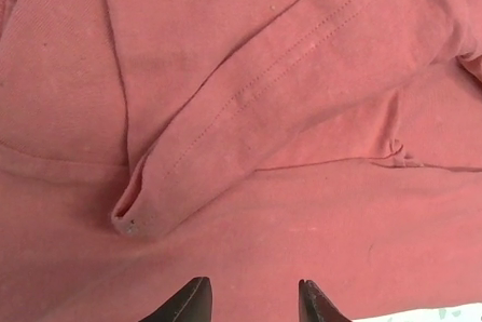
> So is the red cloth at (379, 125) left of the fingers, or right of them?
Right, that's it.
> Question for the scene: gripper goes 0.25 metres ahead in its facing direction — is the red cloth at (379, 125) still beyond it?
nope
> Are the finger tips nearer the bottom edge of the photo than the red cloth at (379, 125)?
Yep.
